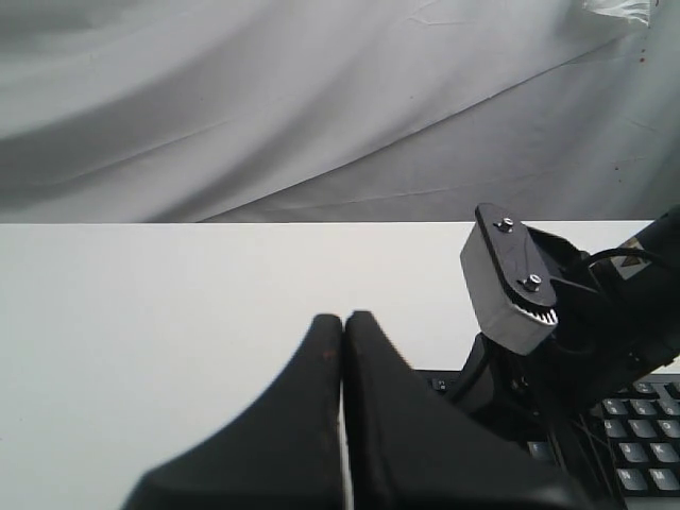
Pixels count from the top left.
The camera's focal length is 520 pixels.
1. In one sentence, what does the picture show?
It shows a black and grey robotic arm over a dark keyboard-like object on a white table, seen from behind another gripper's dark fingers.
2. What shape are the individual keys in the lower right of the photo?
Roughly square
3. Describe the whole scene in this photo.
A mostly bare white table stands in front of a pale, wrinkled fabric backdrop. On the right, a black and grey robotic arm reaches in over a dark keyboard-like object with grey keys. Dark gripper fingers point up into the view from the bottom edge.
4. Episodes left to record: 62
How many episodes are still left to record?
62 episodes
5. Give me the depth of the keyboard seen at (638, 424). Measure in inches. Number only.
13.5
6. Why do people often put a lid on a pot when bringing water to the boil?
The lid traps heat, so the water boils sooner.
